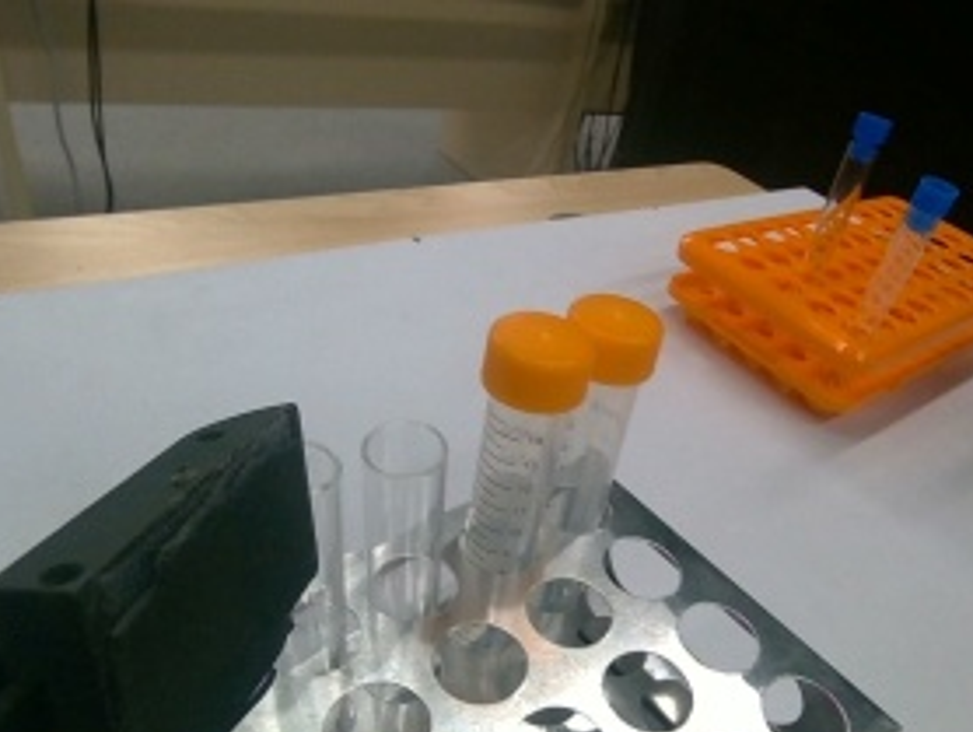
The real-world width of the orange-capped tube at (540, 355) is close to 2 cm.
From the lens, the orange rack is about 38 cm away.
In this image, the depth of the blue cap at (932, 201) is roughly 31 cm.
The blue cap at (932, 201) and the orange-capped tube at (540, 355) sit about 24 cm from each other.
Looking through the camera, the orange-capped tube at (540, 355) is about 14 cm away.
